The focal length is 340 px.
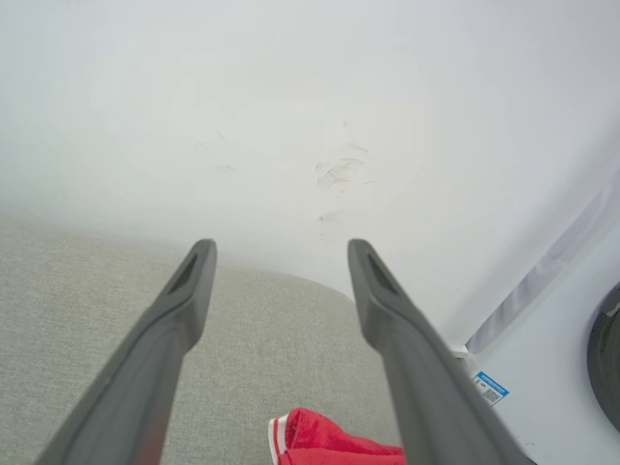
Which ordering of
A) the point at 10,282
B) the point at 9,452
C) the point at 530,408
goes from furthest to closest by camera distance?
the point at 530,408 > the point at 10,282 > the point at 9,452

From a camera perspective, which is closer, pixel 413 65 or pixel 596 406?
pixel 413 65

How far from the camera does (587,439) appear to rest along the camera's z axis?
680 millimetres

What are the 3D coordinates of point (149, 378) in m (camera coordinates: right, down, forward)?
(-0.032, 0.029, 0.064)

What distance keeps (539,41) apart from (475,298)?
542 mm

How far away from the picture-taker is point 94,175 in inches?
20.89

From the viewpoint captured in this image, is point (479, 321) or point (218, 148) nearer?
point (218, 148)

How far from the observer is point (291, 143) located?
0.56 m

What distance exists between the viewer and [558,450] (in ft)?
2.36

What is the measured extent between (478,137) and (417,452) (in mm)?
636

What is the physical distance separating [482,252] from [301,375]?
566mm

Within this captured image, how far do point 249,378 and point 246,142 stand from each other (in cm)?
37.1

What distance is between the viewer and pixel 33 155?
0.49 meters

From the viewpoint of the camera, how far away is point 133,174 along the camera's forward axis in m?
0.54

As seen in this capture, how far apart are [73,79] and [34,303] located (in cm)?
34.6

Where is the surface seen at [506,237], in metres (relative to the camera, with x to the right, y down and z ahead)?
(0.411, 0.011, 0.737)

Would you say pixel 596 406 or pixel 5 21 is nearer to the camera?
pixel 5 21

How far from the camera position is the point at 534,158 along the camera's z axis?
64.1 centimetres

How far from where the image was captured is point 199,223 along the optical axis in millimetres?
611

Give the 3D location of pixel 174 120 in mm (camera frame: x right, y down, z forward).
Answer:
(-214, -176, 506)

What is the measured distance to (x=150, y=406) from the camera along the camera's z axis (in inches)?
2.42

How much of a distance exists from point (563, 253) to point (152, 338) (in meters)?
0.89

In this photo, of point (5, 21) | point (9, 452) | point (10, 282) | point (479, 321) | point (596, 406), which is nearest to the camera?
point (9, 452)
